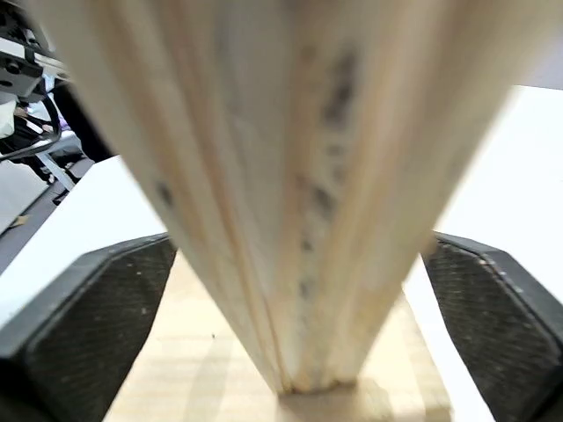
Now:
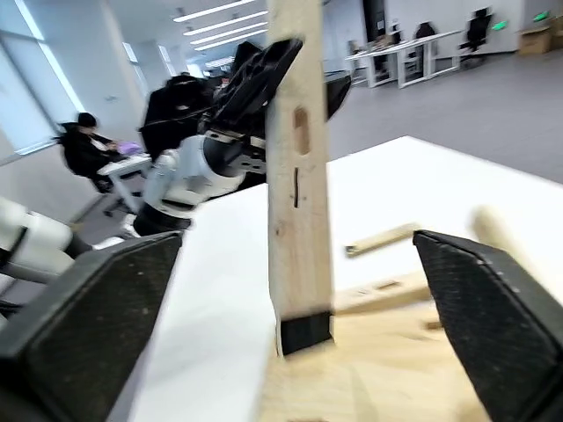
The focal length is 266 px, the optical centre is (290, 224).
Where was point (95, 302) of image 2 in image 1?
on the gripper
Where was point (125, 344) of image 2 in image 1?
on the gripper
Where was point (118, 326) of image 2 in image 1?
on the gripper
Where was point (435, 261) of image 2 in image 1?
on the gripper
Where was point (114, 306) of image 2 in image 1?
on the gripper
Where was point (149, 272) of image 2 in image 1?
on the gripper
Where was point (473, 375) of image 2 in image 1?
on the gripper
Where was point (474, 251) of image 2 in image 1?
on the gripper
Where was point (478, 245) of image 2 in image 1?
on the gripper
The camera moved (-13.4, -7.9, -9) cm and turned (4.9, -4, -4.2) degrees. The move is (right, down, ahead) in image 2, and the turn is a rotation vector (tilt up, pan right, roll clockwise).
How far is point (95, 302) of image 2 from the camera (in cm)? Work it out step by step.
In image 1: it moves with the camera, so can't triangulate
Depth by eye ≈ 5.7 cm
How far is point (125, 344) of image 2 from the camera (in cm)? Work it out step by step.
In image 1: it moves with the camera, so can't triangulate
Depth by eye ≈ 6.5 cm
